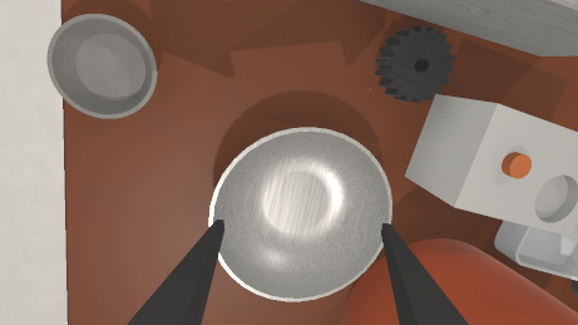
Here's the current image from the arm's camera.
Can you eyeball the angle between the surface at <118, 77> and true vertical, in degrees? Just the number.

90

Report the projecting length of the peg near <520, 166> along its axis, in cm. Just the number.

0.8

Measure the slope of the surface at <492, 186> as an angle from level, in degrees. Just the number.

0

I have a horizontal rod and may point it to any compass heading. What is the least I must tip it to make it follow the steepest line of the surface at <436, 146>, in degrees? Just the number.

90

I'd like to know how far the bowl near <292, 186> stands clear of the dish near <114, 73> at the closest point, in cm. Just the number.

6.9

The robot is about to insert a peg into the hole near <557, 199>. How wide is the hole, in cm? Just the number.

3.7

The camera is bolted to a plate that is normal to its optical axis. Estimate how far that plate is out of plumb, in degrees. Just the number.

73

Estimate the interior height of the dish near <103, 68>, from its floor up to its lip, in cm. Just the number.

1.8

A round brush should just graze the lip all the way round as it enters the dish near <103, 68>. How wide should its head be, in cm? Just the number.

5.9

